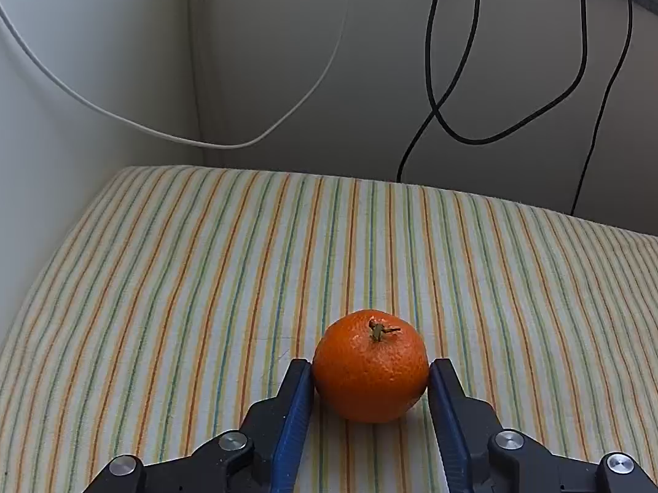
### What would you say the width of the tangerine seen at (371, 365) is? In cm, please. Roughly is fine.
About 3 centimeters.

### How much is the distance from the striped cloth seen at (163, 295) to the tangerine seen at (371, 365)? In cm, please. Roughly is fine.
About 9 centimeters.

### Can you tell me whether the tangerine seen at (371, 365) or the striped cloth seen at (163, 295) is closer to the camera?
The tangerine.

